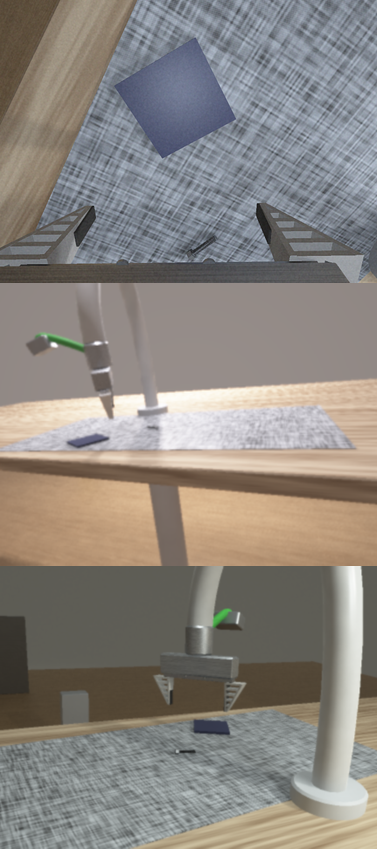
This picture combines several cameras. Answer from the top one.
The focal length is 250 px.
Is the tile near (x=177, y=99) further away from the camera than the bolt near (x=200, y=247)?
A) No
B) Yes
A
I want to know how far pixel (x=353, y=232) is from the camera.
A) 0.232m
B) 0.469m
A
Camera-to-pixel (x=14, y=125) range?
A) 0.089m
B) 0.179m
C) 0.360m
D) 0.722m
B
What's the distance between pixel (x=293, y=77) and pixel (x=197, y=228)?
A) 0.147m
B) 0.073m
A
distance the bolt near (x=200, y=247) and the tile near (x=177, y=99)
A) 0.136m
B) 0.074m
A
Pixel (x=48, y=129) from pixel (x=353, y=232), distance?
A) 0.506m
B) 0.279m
B
